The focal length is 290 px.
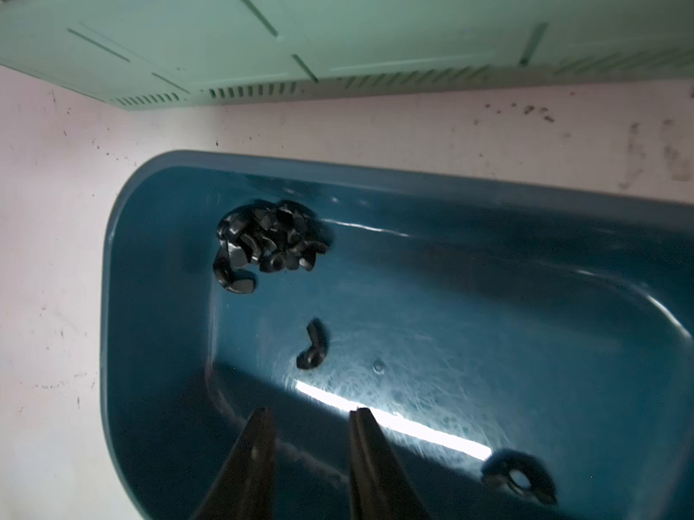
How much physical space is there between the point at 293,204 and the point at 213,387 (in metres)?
0.131

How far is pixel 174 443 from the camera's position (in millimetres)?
160

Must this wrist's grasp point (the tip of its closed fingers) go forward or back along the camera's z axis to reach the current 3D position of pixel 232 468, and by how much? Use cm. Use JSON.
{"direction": "back", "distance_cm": 2.8}

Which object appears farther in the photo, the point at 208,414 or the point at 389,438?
the point at 208,414

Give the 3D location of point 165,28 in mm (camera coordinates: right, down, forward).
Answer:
(-68, -81, 102)

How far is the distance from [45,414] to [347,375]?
0.351m

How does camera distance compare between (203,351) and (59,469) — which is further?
(59,469)

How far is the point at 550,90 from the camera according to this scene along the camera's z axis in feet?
0.407

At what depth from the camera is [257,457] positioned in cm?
6.9

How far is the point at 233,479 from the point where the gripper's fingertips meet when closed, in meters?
0.036

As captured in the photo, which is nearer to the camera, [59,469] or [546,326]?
[546,326]

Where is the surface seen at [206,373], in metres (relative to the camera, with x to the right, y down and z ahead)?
(-0.096, 0.071, 0.188)

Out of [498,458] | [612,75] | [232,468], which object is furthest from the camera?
[498,458]

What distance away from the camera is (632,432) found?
0.126 meters

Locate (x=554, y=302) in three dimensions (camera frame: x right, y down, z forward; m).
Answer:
(0.084, 0.016, 0.130)

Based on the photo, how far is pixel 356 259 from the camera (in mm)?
153

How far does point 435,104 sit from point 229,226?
0.116 meters

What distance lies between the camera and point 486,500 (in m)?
0.146

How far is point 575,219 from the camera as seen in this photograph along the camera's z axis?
76mm

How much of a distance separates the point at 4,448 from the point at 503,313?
556 mm

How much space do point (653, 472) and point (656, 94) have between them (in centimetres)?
13.2

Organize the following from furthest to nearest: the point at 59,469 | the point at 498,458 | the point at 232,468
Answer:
the point at 59,469 > the point at 498,458 > the point at 232,468

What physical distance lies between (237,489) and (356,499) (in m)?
0.034

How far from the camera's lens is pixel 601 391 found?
12.8cm

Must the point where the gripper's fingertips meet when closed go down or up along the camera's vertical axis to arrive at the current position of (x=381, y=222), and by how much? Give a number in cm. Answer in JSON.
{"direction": "up", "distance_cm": 6.8}

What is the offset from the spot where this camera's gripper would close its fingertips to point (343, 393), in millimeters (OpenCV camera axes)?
(7, 19, 69)

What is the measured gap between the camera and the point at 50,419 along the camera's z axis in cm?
27.3
